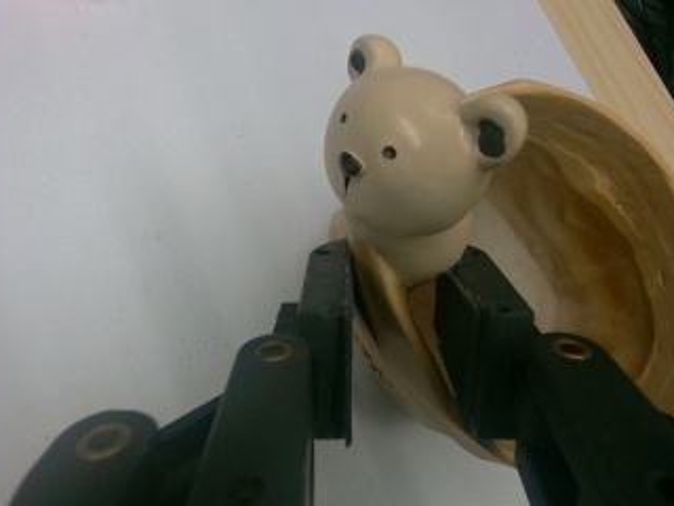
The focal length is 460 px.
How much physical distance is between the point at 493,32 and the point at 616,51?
0.384 feet

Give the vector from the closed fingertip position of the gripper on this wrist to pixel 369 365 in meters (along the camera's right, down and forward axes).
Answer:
(-0.002, 0.031, 0.040)

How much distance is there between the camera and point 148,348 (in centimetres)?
13.6

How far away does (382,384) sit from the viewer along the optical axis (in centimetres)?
14.9

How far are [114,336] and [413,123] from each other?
11.2 centimetres

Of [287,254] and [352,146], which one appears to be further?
[287,254]

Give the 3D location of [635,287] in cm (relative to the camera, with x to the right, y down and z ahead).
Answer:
(6.8, 0.8, 10.1)

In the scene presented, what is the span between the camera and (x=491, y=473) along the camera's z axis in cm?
15.4

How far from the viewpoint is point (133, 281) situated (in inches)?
5.52

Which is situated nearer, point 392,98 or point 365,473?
point 392,98

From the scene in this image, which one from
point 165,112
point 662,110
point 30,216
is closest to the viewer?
point 30,216

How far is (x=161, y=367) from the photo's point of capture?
13.5 centimetres

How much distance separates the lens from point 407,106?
0.063m

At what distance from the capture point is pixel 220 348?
0.142 metres

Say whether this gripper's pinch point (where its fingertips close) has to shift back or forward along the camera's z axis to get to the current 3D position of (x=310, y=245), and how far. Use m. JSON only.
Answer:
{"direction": "forward", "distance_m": 0.048}

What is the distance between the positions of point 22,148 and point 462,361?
0.470 feet

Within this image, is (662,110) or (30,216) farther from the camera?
(662,110)

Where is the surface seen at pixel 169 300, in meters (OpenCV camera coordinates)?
(-0.051, 0.015, 0.142)

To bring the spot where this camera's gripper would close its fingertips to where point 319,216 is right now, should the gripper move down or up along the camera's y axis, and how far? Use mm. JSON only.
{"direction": "up", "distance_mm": 19}

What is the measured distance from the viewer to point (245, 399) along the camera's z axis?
59mm

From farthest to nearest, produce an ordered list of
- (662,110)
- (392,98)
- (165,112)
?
(662,110), (165,112), (392,98)

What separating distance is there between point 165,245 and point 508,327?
0.363ft

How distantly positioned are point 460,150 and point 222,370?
10.5 cm

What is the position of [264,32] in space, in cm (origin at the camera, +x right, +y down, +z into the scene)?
(-2.9, -8.7, 18.2)

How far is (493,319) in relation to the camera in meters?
0.073

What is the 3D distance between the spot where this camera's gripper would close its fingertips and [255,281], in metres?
0.055
